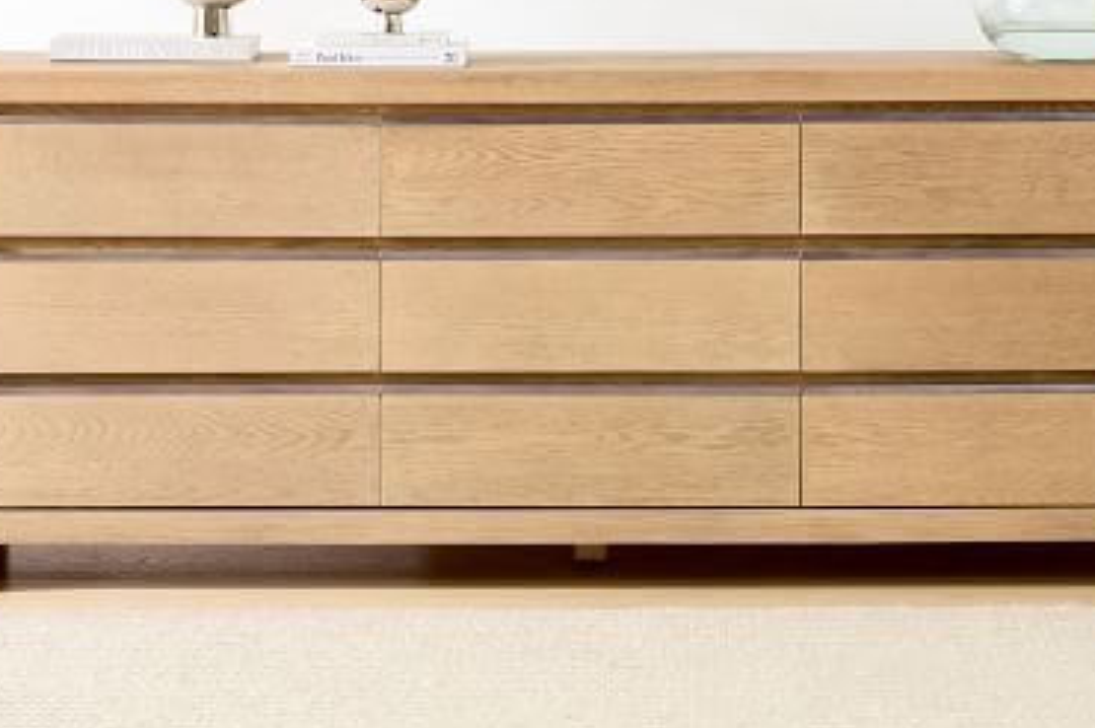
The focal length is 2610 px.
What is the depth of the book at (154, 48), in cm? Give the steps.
Edge pixels: (48, 48), (260, 48)
Actual span ~ 33.3 cm
Apparent span = 260 - 48 = 212 px
Distance = focal length * actual span / apparent span = 2610 * 33.3 / 212 = 410.0 cm
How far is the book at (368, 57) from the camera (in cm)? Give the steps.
Edge pixels: (289, 58), (467, 56)
Actual span ~ 27.7 cm
Apparent span = sqrt((467 - 289)**2 + (58 - 56)**2) = 178 px
Distance = focal length * actual span / apparent span = 2610 * 27.7 / 178 = 406.2 cm
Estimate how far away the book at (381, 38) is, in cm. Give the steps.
Edge pixels: (317, 41), (464, 39)
Actual span ~ 22.8 cm
Apparent span = sqrt((464 - 317)**2 + (41 - 39)**2) = 147 px
Distance = focal length * actual span / apparent span = 2610 * 22.8 / 147 = 404.8 cm
